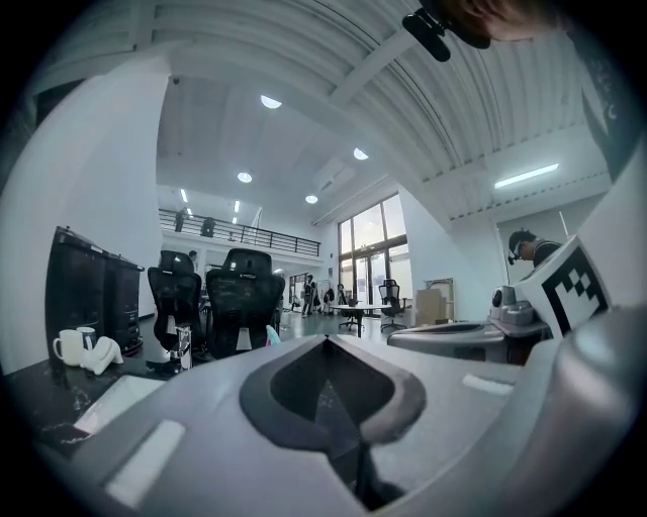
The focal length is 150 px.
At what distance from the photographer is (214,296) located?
3.234 feet

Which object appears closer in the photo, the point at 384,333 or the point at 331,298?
the point at 384,333

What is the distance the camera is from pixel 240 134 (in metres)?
4.367

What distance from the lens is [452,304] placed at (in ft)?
11.557

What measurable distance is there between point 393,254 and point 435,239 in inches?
73.56

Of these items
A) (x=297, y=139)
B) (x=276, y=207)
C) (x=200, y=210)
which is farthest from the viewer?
(x=276, y=207)

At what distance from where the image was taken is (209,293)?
0.965 m

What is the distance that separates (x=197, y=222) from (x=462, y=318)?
10665 millimetres

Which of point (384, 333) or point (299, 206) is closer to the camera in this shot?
point (384, 333)

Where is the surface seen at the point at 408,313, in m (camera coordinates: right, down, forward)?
(2.505, 1.673, 4.134)

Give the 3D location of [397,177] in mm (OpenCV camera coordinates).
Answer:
(1187, -1346, 2213)

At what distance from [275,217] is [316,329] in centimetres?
639.4

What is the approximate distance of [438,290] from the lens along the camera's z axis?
157.47 inches

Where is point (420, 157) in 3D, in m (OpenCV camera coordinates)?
(1.557, -1.684, 2.016)

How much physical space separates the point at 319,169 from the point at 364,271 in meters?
5.117

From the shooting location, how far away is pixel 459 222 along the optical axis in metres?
3.749

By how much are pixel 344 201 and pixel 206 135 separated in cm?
662.9

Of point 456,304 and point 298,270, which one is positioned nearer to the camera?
point 456,304

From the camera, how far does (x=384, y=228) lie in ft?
21.010

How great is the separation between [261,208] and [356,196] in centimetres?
506.0

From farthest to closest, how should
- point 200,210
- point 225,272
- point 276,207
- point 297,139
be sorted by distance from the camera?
point 276,207 → point 200,210 → point 297,139 → point 225,272

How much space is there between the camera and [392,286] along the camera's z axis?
4149mm

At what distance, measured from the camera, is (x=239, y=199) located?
694.0 centimetres
